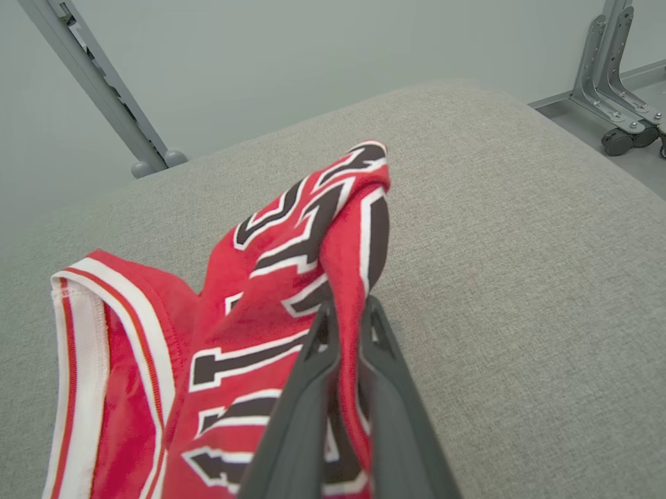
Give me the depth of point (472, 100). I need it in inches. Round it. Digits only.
14
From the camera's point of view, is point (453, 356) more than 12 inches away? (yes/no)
no
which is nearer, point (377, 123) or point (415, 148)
point (415, 148)
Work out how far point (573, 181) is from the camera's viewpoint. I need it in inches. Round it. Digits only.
10
